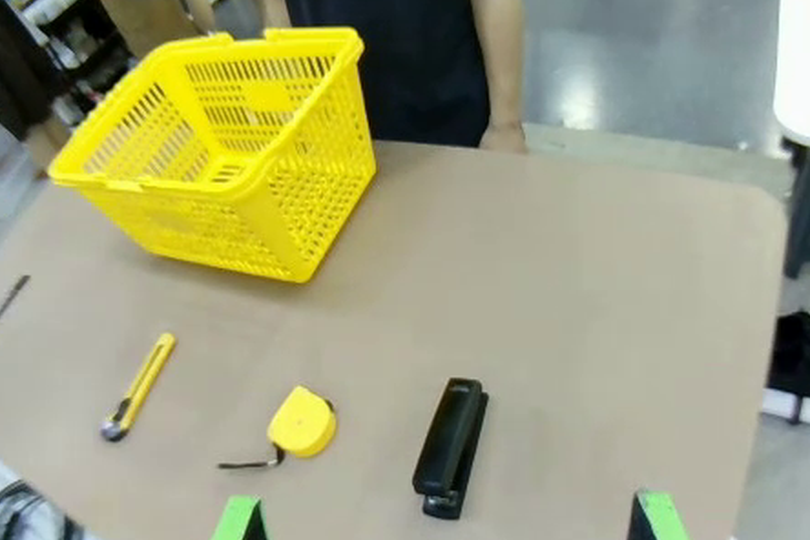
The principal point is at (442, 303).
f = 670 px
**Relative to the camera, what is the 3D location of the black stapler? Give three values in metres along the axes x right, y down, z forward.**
(0.007, 0.109, 0.530)

